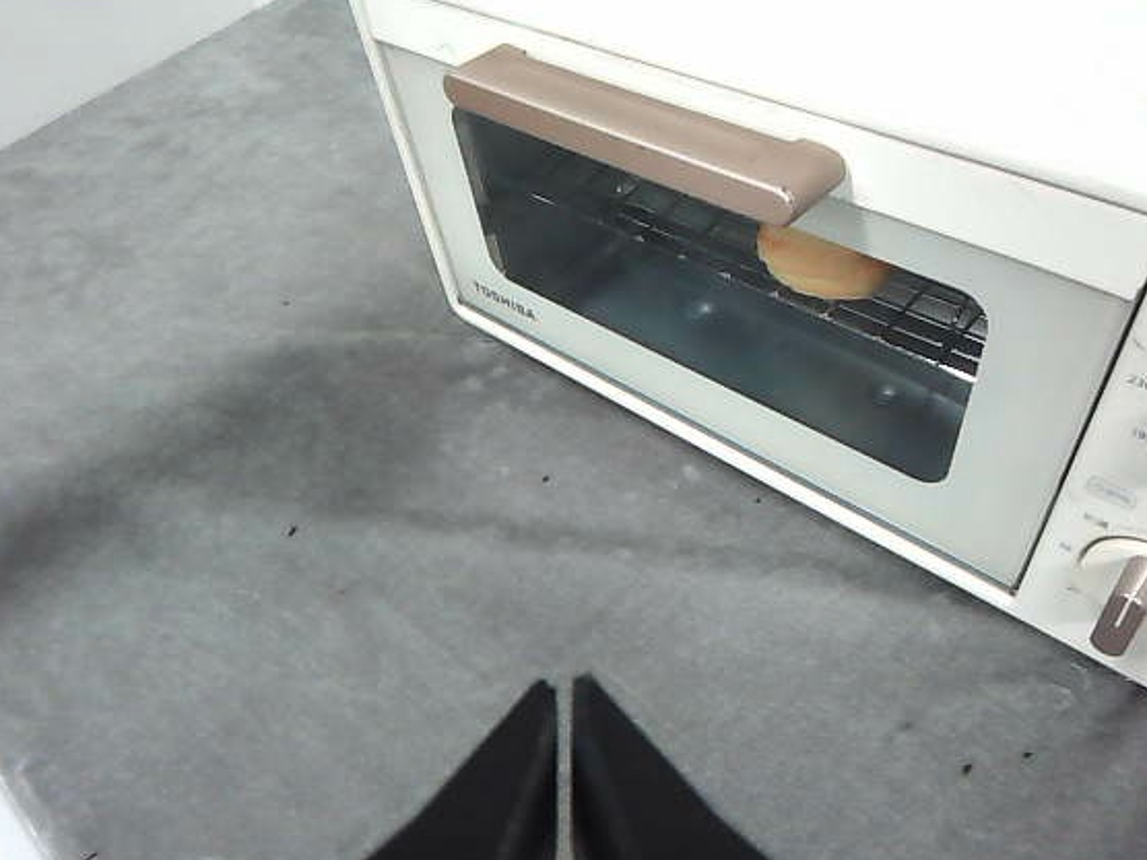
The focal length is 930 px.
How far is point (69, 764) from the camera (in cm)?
38.9
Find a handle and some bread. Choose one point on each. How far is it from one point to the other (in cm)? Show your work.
Handle: at (764, 178), depth ≈ 25.1 cm
Bread: at (811, 262), depth ≈ 33.4 cm
Offset in the image plane ≈ 3.6 cm
Depth offset = 33.4 - 25.1 = 8.3 cm
Distance = √(offset in the image plane² + depth offset²) = √(3.6² + 8.3²) = 9.0 cm
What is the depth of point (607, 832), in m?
0.088
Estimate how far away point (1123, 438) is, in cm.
25.2
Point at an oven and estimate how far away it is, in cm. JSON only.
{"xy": [591, 236], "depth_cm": 49.3}
